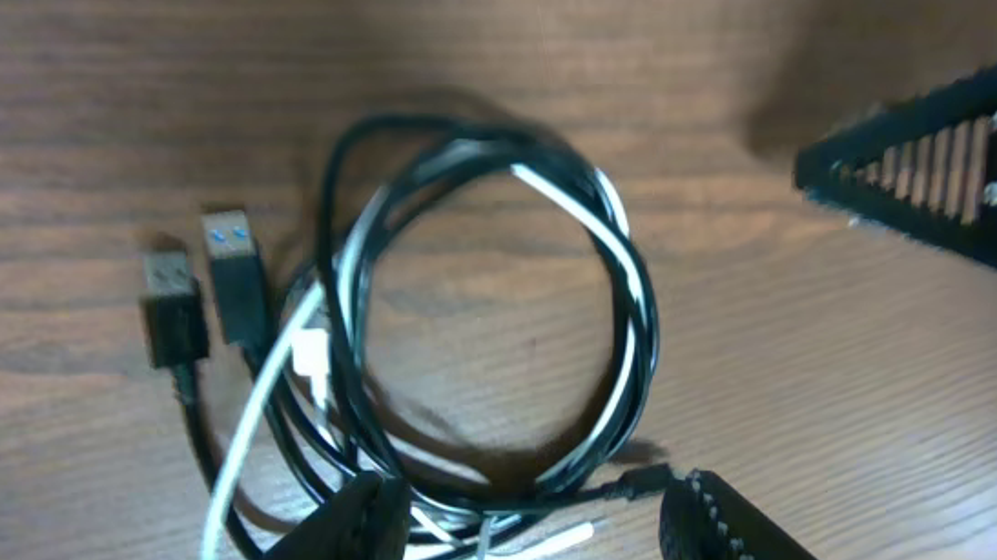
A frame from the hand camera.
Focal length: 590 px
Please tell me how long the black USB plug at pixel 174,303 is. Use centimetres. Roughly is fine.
Approx. 3 centimetres.
